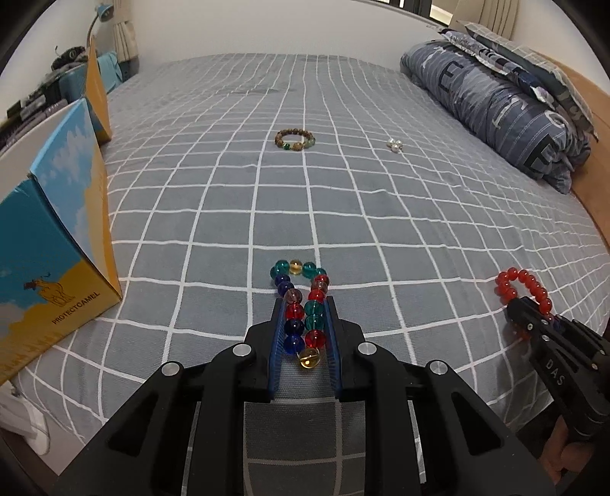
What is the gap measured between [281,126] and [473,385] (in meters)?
0.393

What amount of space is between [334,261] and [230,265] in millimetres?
75

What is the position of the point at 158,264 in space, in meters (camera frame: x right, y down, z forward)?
(-0.110, 0.010, 0.154)

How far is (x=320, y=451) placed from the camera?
3.43 inches

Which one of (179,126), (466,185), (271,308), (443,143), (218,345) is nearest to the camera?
(218,345)

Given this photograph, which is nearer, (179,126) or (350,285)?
(350,285)

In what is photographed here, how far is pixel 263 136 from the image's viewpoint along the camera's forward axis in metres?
0.298

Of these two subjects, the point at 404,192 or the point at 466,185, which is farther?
the point at 466,185

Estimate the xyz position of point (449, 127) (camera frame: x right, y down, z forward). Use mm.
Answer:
(439, -371, 533)

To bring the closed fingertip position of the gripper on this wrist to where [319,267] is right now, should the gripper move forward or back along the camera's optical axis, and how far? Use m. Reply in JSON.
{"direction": "forward", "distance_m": 0.035}

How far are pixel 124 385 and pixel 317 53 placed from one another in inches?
51.21

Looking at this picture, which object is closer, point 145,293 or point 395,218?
point 145,293

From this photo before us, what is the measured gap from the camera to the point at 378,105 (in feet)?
1.758

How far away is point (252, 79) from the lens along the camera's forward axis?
0.623 meters

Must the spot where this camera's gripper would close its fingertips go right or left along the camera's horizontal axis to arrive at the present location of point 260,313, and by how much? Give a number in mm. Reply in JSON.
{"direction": "left", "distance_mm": 26}

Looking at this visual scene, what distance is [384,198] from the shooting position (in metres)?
0.226

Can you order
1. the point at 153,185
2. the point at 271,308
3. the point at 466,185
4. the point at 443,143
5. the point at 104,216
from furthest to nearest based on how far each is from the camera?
the point at 443,143, the point at 466,185, the point at 153,185, the point at 104,216, the point at 271,308

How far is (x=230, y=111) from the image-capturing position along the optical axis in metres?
0.382

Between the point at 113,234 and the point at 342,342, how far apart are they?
216 millimetres

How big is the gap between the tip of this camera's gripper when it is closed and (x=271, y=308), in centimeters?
2.4

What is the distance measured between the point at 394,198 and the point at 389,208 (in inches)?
0.89

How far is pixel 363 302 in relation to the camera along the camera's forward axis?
148 mm

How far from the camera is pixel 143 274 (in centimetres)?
14.6

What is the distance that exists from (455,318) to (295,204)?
16.2 cm

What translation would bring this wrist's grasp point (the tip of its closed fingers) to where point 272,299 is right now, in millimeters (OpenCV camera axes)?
(-20, -3, 17)

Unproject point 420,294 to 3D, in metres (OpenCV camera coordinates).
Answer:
(0.086, 0.032, 0.154)

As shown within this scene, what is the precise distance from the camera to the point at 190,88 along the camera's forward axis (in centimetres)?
56.1
